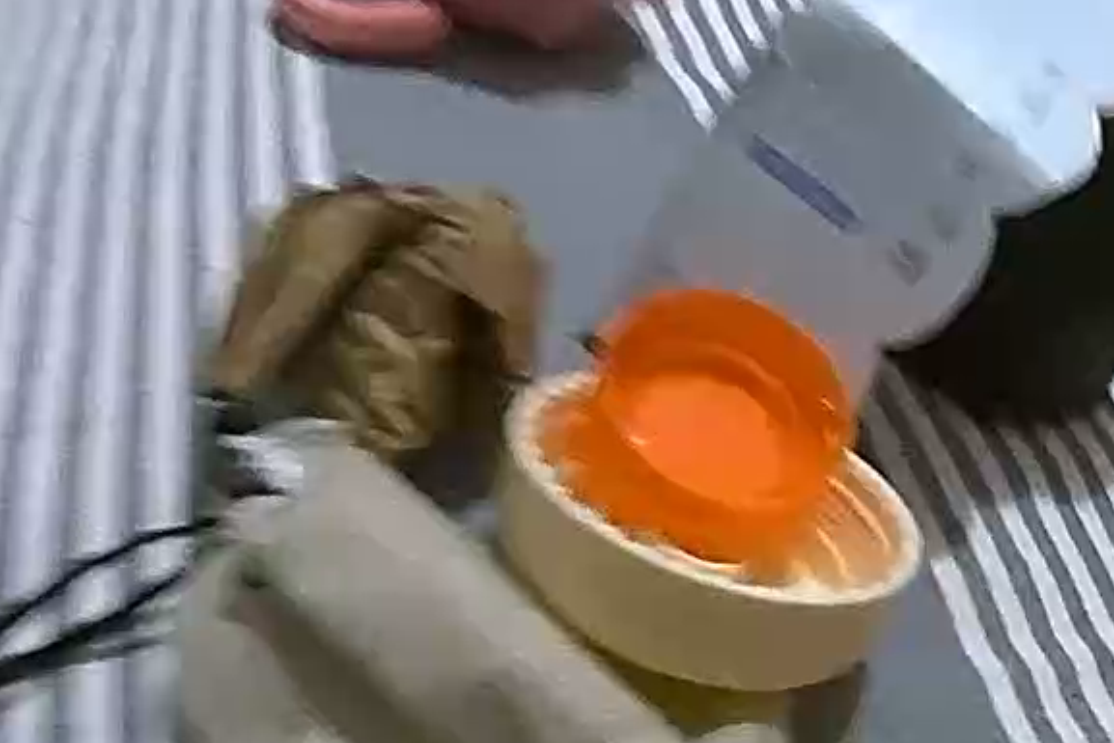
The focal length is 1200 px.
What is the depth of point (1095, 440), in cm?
21.7
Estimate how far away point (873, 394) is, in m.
0.22
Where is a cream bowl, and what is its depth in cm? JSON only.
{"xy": [715, 583], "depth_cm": 14.4}
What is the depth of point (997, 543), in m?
0.20
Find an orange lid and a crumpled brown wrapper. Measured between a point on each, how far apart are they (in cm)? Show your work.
Orange lid: pixel (705, 419), depth ≈ 17.2 cm
Crumpled brown wrapper: pixel (387, 303), depth ≈ 17.3 cm
Difference in the image plane ≈ 4.9 cm
Depth difference = 17.3 − 17.2 = 0.1 cm
Total distance = √(difference in the image plane² + depth difference²) = √(4.9² + 0.1²) = 4.9 cm
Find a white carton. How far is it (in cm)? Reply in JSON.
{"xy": [937, 130], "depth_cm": 17.0}
